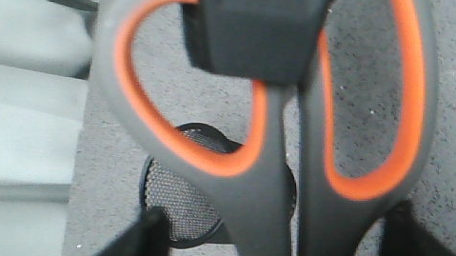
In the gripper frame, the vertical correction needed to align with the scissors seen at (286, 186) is 1.4cm up.
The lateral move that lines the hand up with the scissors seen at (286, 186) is 0.3cm right.
